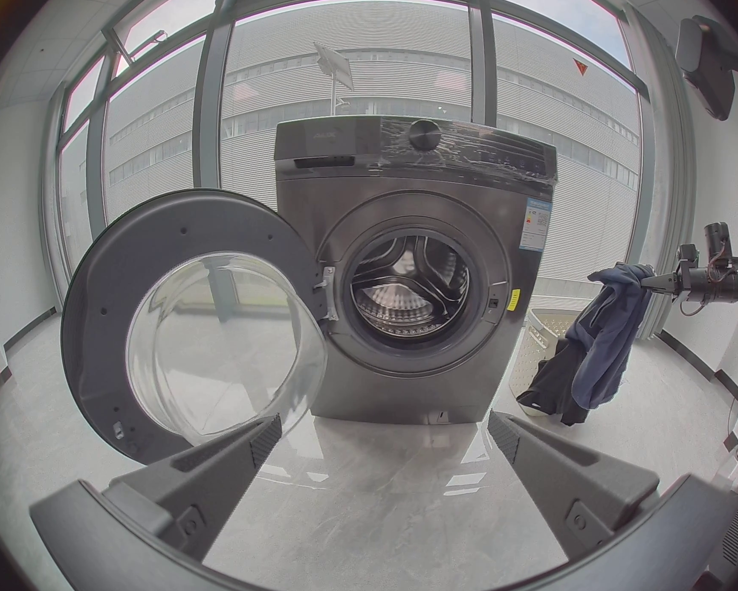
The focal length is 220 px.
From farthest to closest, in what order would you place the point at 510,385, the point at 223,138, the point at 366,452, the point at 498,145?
the point at 223,138 > the point at 510,385 > the point at 366,452 > the point at 498,145

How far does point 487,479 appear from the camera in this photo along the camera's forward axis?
0.459 metres

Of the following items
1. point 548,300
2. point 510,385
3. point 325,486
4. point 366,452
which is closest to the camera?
point 325,486

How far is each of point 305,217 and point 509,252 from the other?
435 millimetres

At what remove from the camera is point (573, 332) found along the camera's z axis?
0.475 m

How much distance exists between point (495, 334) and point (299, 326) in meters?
0.454

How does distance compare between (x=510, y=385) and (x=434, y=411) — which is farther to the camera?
(x=510, y=385)

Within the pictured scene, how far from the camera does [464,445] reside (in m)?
0.579

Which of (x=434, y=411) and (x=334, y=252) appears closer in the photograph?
(x=334, y=252)

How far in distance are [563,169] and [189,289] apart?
173.5cm

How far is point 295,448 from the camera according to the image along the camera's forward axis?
57.8 centimetres

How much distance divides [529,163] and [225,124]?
5.062ft

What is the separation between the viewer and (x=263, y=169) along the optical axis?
1094 mm

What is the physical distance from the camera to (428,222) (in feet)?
1.391

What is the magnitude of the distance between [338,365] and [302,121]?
0.569 meters

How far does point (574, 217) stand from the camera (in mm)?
1045

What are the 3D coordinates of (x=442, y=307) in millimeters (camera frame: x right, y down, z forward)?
(278, 44, 807)

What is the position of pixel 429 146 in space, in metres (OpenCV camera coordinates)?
(0.104, -0.268, 0.345)

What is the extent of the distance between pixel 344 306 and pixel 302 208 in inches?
9.20

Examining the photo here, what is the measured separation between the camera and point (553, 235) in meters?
1.109

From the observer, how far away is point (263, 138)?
1029 millimetres

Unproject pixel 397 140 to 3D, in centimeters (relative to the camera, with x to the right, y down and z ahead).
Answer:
(4.9, -28.5, 35.6)
